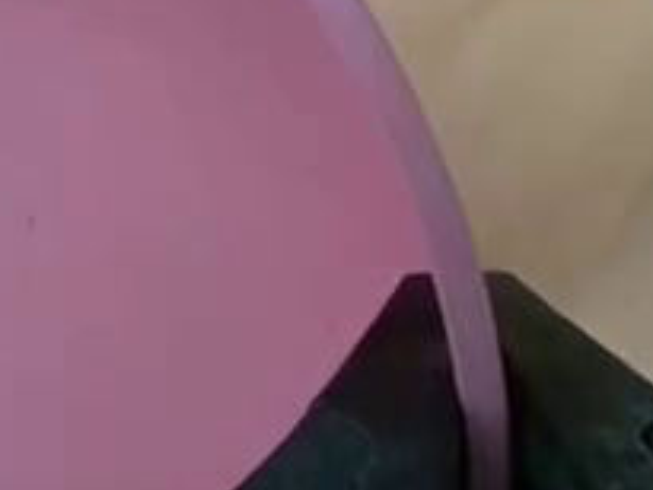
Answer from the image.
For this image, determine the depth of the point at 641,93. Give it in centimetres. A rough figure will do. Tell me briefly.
The point at 641,93 sits 31 centimetres from the camera.
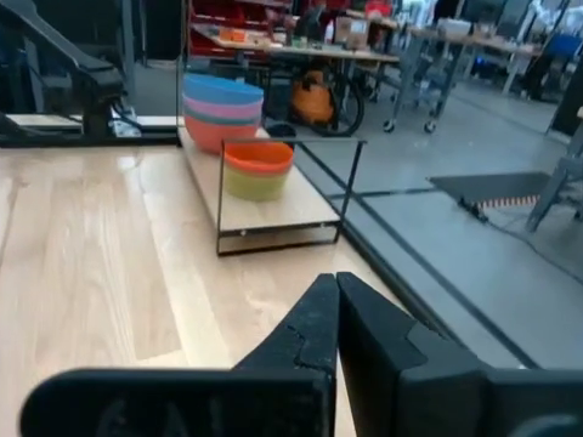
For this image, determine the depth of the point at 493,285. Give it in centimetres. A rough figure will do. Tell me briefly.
The point at 493,285 sits 204 centimetres from the camera.
